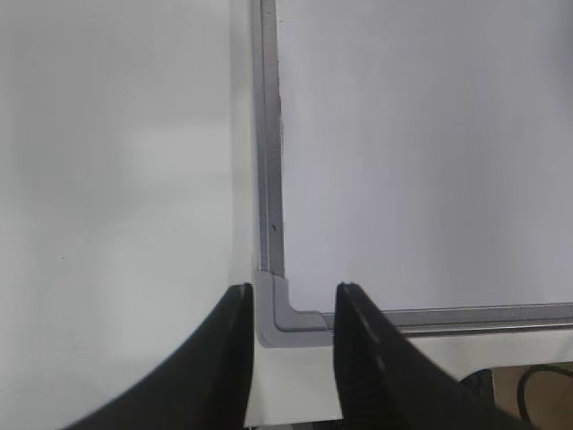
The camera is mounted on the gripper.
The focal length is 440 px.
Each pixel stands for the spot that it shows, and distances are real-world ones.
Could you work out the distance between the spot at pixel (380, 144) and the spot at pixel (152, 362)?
approximately 21.2 centimetres
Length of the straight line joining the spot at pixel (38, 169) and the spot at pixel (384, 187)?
approximately 23.1 centimetres
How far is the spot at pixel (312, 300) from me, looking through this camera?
approximately 29.7 centimetres
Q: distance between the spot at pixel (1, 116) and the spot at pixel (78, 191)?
approximately 6.8 centimetres
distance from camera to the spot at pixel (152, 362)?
approximately 28.6 centimetres
